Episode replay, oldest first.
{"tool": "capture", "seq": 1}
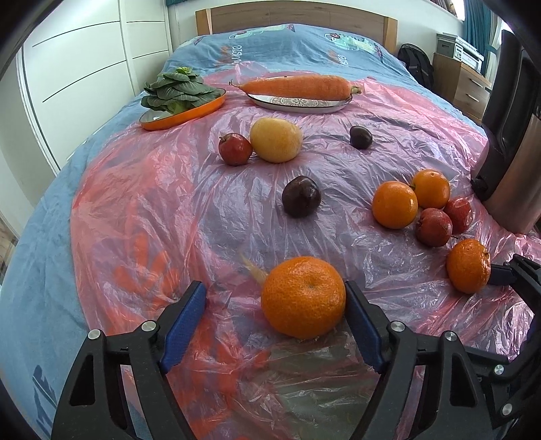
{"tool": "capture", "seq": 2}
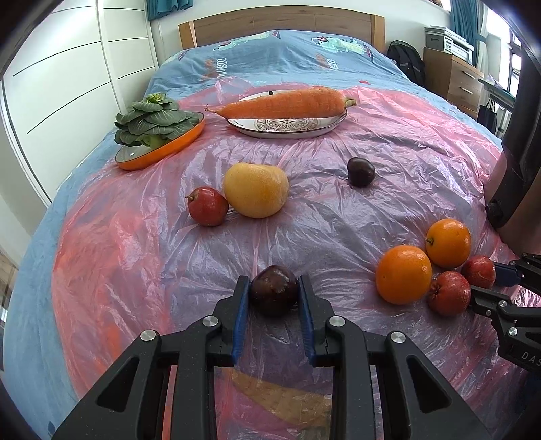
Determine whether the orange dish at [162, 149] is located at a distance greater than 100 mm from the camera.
Yes.
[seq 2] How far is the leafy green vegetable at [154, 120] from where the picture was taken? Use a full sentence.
The leafy green vegetable at [154, 120] has a depth from the camera of 242 mm.
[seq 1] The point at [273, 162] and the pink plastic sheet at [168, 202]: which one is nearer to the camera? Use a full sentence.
Of the two, the point at [273, 162] and the pink plastic sheet at [168, 202], the one nearest the camera is the pink plastic sheet at [168, 202].
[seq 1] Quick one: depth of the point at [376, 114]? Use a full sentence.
The depth of the point at [376, 114] is 256 mm.
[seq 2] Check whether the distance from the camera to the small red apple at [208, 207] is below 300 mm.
Yes.
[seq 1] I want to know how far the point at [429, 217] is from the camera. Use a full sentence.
The z-distance from the camera to the point at [429, 217] is 125 mm.
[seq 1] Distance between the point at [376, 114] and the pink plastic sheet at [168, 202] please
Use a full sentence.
The real-world distance between the point at [376, 114] and the pink plastic sheet at [168, 202] is approximately 308 mm.
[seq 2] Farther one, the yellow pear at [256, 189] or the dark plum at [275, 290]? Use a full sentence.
Between the dark plum at [275, 290] and the yellow pear at [256, 189], the one that lies farther from the camera is the yellow pear.
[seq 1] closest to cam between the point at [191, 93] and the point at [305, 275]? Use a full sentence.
For the point at [191, 93] versus the point at [305, 275], closer to the camera is the point at [305, 275].
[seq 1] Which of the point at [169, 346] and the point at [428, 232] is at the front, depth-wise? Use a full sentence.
Between the point at [169, 346] and the point at [428, 232], the lens is nearest to the point at [169, 346].
